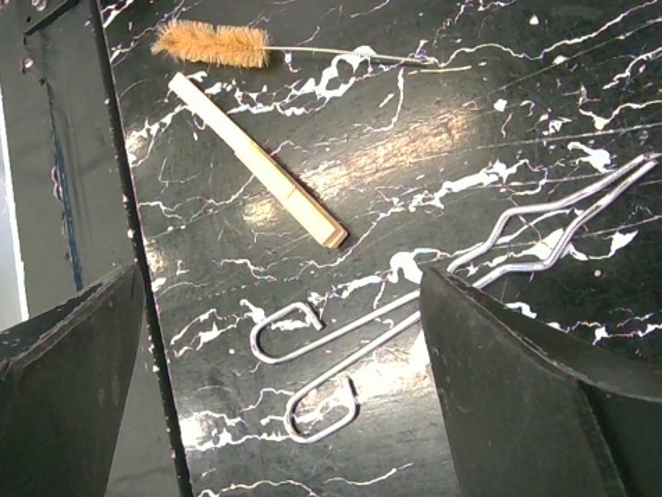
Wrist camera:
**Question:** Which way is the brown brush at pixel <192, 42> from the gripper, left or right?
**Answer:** left

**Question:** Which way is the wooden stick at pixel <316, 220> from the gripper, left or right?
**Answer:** right

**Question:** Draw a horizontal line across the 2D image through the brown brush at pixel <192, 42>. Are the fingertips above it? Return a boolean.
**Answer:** false

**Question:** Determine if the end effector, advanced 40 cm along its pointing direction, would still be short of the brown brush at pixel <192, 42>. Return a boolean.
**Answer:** false

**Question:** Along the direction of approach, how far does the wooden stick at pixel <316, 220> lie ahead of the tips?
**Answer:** ~11.8 cm

